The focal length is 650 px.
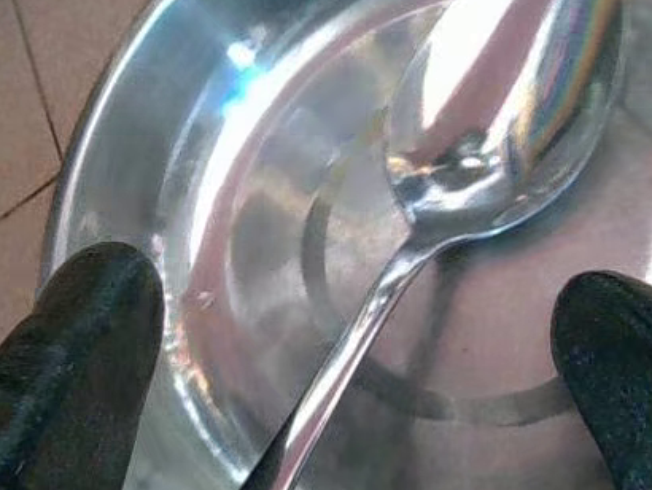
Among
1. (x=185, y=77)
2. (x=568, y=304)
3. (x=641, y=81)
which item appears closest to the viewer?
(x=568, y=304)

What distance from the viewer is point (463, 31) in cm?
12.2

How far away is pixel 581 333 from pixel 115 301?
0.225ft

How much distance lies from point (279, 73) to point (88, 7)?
0.089m

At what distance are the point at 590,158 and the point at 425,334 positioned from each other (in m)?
0.046

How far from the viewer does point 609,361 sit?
89 millimetres

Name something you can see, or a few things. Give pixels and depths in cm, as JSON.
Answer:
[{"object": "steel spoon", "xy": [506, 102], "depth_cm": 11.3}]

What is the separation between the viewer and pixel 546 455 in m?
0.109

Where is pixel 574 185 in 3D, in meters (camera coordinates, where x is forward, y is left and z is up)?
(0.123, -0.047, 0.011)

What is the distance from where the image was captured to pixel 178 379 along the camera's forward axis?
137 millimetres

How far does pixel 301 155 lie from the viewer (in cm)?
14.8

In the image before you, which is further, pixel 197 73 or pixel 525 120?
pixel 197 73

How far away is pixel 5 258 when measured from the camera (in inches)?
7.16

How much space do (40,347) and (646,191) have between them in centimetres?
10.4

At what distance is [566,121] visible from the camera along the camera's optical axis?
115mm

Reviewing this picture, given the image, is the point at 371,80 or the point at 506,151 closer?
the point at 506,151

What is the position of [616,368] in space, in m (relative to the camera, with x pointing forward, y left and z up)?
(0.086, -0.039, -0.017)

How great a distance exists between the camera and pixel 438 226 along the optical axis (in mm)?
117
